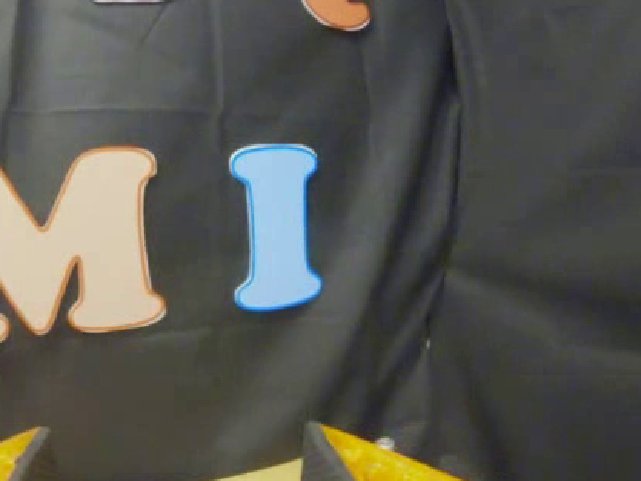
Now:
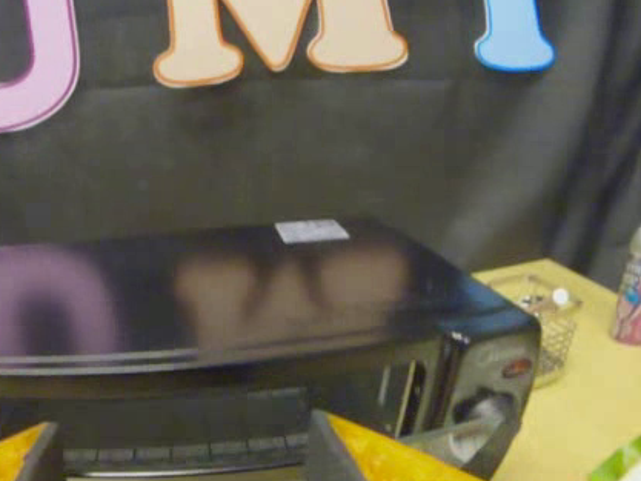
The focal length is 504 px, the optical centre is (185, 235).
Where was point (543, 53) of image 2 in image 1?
[309, 285]
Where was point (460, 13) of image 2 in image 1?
[224, 258]
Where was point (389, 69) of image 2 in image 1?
[146, 326]
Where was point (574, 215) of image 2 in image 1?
[343, 418]
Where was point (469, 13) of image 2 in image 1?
[233, 258]
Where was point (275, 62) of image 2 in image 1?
[38, 327]
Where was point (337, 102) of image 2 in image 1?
[99, 355]
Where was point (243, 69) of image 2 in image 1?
[9, 334]
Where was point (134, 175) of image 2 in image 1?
out of view
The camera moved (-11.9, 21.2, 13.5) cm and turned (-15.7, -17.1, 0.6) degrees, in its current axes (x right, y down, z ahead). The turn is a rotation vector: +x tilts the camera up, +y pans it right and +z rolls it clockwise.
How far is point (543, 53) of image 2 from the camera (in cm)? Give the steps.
Same point in image 1: (309, 285)
Lens distortion: too large to triangulate
Depth by eye ≈ 62.1 cm
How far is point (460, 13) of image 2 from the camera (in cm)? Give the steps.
Same point in image 1: (224, 258)
Lens distortion: too large to triangulate
Depth by eye ≈ 60.8 cm
